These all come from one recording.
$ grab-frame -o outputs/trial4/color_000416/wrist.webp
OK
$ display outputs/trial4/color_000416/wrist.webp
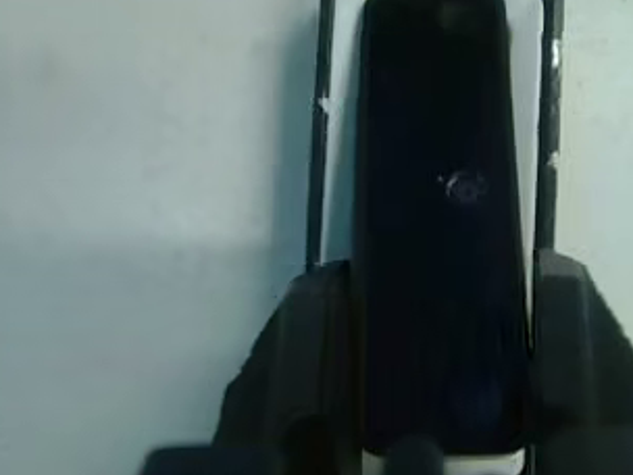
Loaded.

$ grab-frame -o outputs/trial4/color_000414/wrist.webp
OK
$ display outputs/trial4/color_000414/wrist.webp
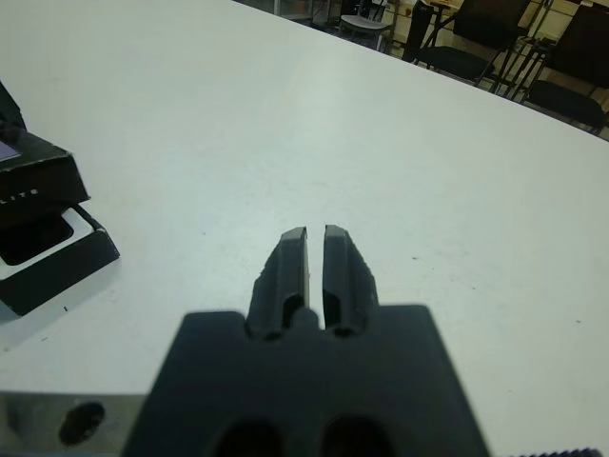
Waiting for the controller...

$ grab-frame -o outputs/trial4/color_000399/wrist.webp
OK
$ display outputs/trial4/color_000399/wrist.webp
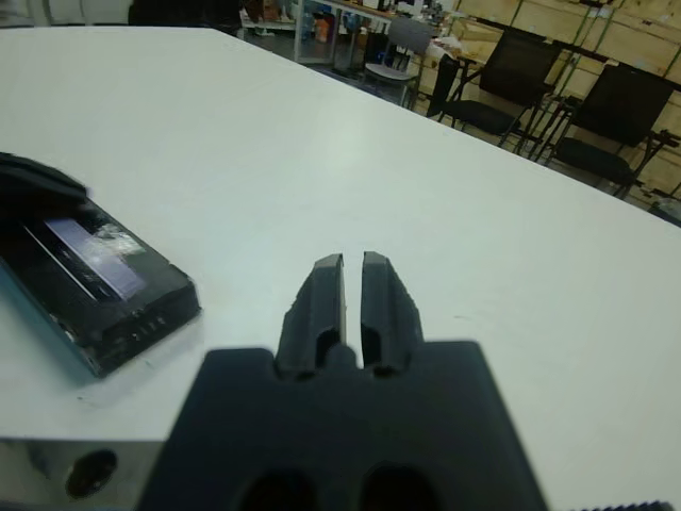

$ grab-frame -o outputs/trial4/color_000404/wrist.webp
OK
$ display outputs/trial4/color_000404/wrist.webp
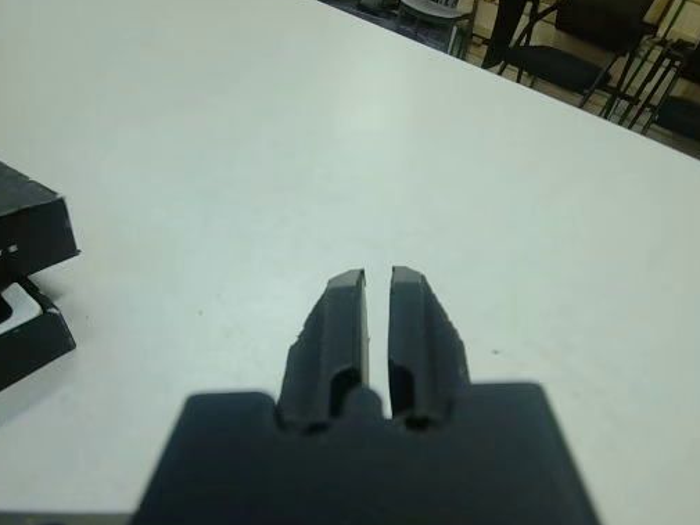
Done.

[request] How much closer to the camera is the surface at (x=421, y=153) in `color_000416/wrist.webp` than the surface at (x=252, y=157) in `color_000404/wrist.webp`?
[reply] 7.0 in
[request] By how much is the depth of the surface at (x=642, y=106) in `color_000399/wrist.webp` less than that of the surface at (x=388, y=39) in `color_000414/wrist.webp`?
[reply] 28.8 in
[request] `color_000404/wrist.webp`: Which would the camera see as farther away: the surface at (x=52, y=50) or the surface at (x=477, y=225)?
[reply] The surface at (x=52, y=50)
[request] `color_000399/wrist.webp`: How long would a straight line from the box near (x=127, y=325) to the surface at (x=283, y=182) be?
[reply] Approximately 8.0 in
